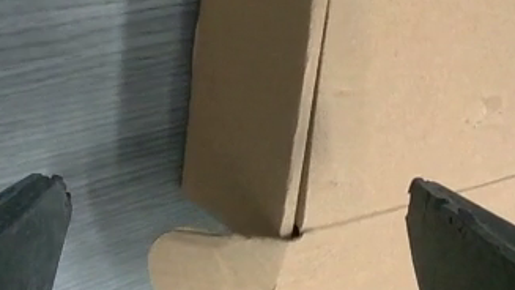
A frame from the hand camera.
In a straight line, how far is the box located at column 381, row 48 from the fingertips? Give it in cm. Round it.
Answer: Something like 6 cm.
